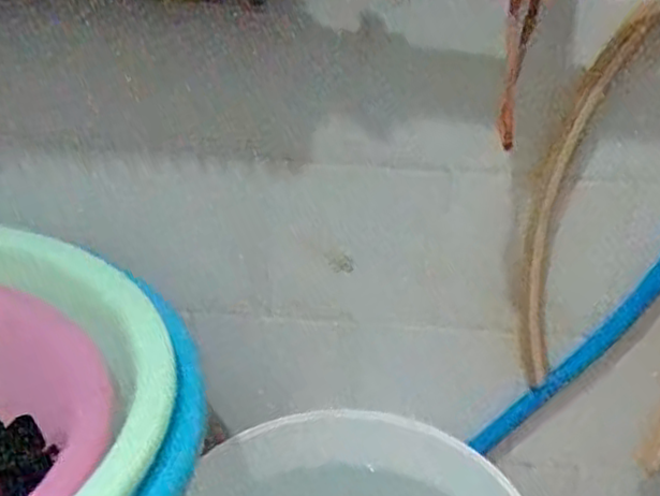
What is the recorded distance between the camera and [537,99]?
1.830 feet

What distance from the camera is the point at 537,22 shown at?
0.507m

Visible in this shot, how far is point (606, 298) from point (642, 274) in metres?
0.036

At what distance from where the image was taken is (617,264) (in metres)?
0.640

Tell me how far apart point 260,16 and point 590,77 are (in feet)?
0.827

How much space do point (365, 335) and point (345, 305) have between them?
0.034 m

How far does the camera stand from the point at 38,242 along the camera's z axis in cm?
57.0

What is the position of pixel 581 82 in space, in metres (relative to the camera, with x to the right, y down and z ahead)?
(0.185, -0.122, 0.556)

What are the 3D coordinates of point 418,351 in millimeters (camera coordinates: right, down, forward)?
(80, 93, 695)

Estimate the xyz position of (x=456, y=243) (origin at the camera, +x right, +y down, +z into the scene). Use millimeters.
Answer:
(108, -4, 654)

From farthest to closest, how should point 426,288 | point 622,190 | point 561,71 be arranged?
point 426,288, point 622,190, point 561,71

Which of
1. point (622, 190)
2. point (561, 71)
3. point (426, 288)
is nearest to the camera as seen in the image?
point (561, 71)

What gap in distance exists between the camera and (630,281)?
2.114 ft

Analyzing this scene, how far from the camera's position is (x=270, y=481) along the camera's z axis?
71.9 cm

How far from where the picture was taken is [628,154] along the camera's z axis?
59.3cm

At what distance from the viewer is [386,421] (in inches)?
28.09

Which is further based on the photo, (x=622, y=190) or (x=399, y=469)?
(x=399, y=469)

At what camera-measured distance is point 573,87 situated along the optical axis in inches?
21.97

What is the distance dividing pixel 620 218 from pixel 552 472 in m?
0.278

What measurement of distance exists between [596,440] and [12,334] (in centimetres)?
53.2

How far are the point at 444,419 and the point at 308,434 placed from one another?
126mm

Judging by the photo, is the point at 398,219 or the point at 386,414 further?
the point at 386,414

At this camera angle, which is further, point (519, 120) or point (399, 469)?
point (399, 469)
